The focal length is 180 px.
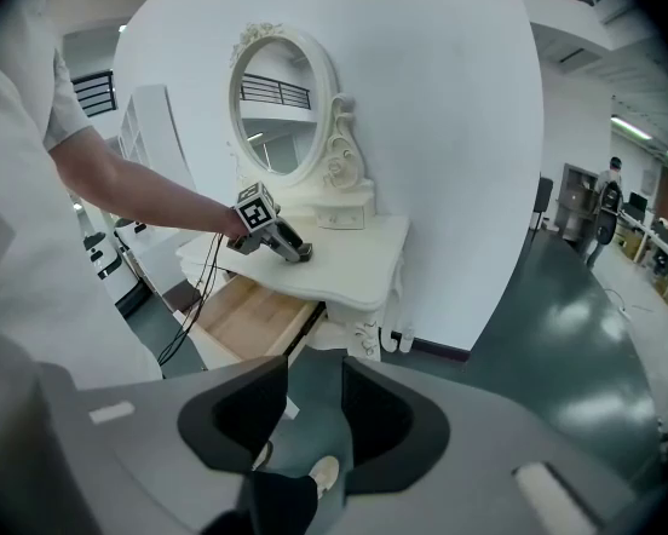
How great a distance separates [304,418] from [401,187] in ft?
3.772

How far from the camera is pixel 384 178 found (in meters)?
0.610

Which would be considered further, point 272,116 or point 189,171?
point 189,171

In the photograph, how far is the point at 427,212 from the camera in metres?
0.606

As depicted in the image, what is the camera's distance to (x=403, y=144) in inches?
20.44

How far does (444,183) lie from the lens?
52.8 centimetres

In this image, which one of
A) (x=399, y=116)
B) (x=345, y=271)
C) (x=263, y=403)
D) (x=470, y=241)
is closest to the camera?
(x=263, y=403)

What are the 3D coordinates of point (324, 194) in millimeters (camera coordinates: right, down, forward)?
(-32, -284, 680)

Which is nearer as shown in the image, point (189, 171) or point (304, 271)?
point (304, 271)

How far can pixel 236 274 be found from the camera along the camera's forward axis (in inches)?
23.07

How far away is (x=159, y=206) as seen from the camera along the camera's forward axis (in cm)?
22.9

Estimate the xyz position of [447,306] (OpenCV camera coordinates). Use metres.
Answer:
(0.526, 0.178, 0.773)

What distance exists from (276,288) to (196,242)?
70.3 cm

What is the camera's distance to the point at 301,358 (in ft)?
3.539

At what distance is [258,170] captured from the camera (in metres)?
0.759

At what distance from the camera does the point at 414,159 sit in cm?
53.0

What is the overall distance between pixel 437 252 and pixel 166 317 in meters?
2.371

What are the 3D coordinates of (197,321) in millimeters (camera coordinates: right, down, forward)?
(-407, 162, 450)

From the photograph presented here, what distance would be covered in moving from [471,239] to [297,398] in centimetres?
112.0

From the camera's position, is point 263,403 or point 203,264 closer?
point 263,403

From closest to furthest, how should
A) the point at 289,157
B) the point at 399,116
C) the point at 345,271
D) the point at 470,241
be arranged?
the point at 345,271, the point at 399,116, the point at 470,241, the point at 289,157

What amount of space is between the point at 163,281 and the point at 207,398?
1610mm

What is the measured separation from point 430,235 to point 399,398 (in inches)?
27.48
